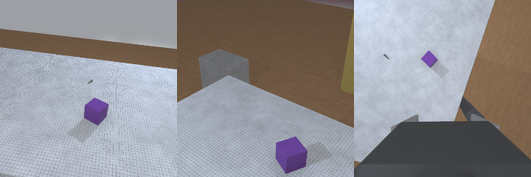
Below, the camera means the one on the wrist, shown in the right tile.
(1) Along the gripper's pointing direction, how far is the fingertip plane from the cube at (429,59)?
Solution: Approximately 285 millimetres.
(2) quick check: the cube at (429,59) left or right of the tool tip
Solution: The cube at (429,59)? left.
